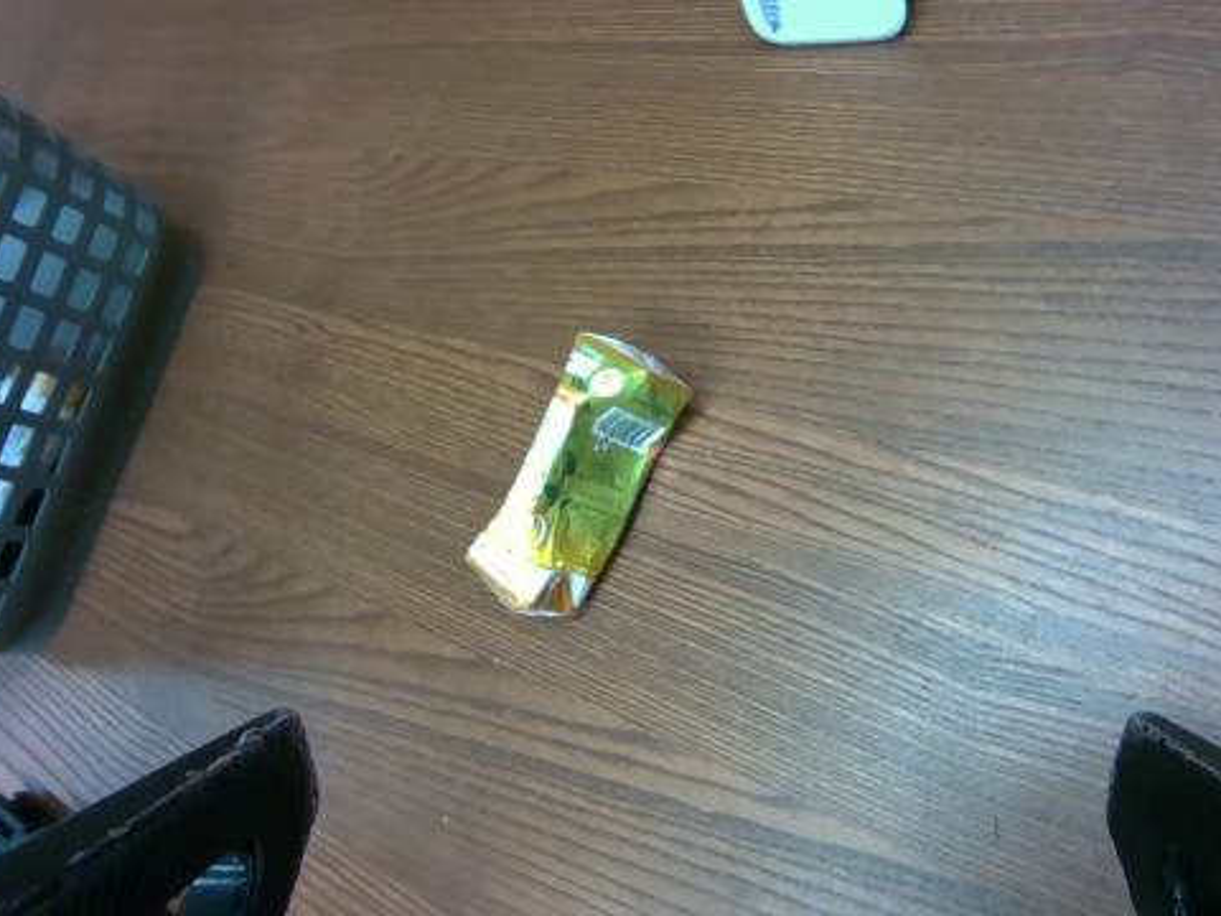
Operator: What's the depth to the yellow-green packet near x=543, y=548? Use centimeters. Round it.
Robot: Along the camera's viewing axis, the yellow-green packet near x=543, y=548 is 39 centimeters out.
